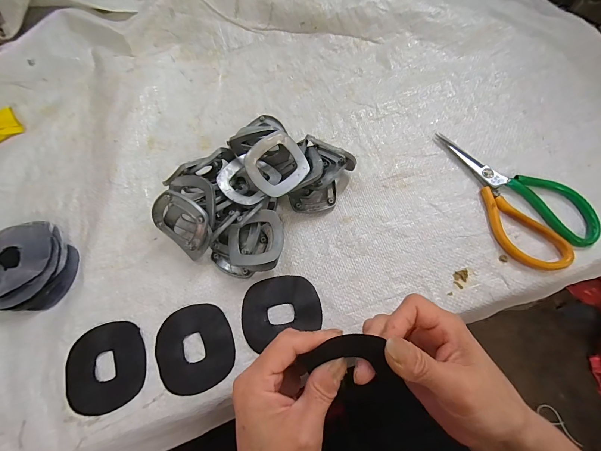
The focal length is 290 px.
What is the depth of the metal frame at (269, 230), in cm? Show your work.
Edge pixels: (262, 209), (262, 271)
True span ≈ 6.4 cm
Span in the image = 271 - 209 = 62 px
Distance from the camera = focal length · true span / span in the image = 290 · 6.4 / 62 = 29.9 cm
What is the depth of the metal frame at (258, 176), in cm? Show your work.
Edge pixels: (257, 142), (294, 187)
True span ≈ 6.1 cm
Span in the image = √((294 - 257)² + (187 - 142)²) = 58 px
Distance from the camera = focal length · true span / span in the image = 290 · 6.1 / 58 = 30.5 cm
